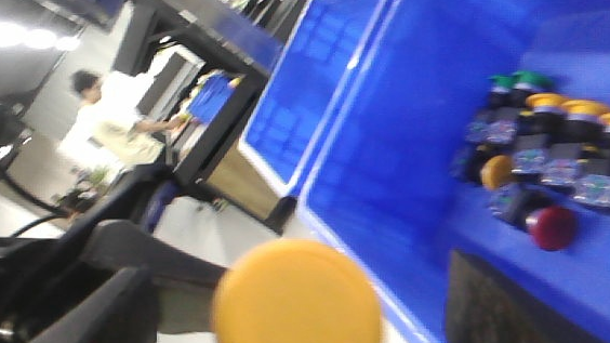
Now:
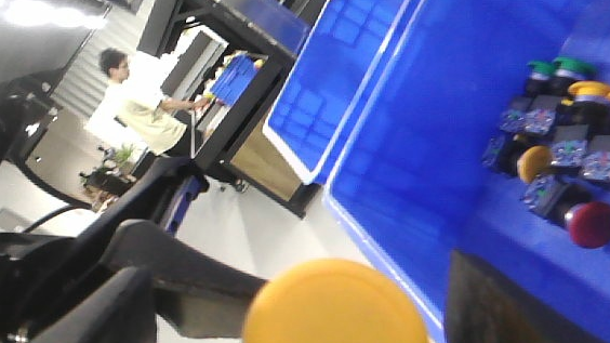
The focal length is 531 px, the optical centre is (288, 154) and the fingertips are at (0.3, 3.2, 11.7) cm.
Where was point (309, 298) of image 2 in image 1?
[274, 271]
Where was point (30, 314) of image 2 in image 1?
[14, 308]
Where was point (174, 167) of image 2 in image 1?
[151, 171]
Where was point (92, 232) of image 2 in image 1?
[72, 233]
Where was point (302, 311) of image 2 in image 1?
[268, 282]
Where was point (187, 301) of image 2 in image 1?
[166, 295]
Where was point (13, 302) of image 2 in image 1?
out of view
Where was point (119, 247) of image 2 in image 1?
[99, 245]
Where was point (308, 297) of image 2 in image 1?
[274, 270]
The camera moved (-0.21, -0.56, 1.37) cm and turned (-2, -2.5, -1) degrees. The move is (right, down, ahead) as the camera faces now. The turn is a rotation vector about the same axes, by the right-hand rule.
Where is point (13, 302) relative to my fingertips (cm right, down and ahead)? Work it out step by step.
In image 1: out of view, so can't triangulate
Depth by eye ≈ 16.7 cm
Right of the camera = (x - centre x) × depth / focal length = (13 - 288) × 16.7 / 531 = -8.6 cm
Down from the camera = (y - centre y) × depth / focal length = (302 - 154) × 16.7 / 531 = 4.7 cm
From the fingertips = (right, down, depth) - fingertips = (-8.6, 4.7, 16.7) - (0.3, 3.2, 11.7) = (-8.9, 1.5, 5.0) cm
Would closing now pinch that exact spot? no
